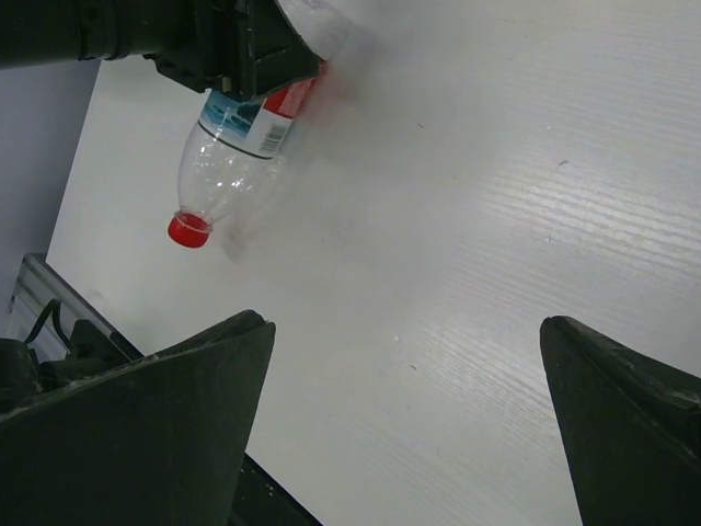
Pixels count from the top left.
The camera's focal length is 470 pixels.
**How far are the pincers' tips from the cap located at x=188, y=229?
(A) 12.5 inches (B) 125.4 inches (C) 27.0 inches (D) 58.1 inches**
(A) 12.5 inches

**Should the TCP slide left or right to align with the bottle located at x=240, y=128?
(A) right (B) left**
(B) left

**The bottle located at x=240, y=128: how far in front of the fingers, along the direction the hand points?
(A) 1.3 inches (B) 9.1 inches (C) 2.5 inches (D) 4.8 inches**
(B) 9.1 inches

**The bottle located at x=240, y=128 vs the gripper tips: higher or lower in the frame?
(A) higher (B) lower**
(A) higher

